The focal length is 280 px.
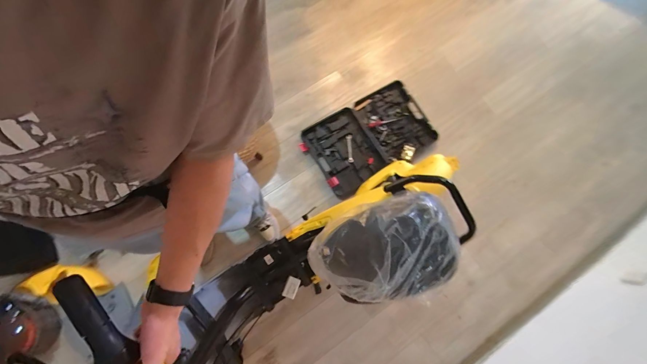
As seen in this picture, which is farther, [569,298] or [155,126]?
[569,298]

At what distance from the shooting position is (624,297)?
1.232m

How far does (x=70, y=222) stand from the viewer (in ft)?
1.427

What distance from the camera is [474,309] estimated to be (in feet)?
4.416

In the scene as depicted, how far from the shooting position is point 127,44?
20.8 centimetres

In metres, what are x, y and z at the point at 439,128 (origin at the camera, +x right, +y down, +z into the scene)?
(0.815, -0.375, 1.979)

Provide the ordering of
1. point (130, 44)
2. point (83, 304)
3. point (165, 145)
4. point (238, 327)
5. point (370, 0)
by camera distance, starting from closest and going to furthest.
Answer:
point (130, 44), point (165, 145), point (83, 304), point (238, 327), point (370, 0)

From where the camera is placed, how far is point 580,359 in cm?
131.9

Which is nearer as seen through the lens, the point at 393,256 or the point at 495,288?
the point at 393,256

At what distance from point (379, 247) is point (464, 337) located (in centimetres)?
102.9

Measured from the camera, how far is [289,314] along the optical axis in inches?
51.68

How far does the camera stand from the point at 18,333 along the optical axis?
118.4 cm

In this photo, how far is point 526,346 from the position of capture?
150.4 centimetres

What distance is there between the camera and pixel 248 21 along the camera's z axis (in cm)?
26.1

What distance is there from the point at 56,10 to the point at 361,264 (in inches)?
25.73

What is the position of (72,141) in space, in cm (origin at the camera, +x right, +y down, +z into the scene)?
(-23.9, -3.9, 26.7)

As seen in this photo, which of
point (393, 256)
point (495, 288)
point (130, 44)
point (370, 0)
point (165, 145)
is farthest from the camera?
point (370, 0)

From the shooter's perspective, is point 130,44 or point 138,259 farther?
point 138,259

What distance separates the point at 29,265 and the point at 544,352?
97.70 inches

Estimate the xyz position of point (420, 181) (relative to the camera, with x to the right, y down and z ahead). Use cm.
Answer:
(29.6, -0.1, 85.5)

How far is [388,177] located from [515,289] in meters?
0.796

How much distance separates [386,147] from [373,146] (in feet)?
0.237

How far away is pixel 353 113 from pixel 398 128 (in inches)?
10.49
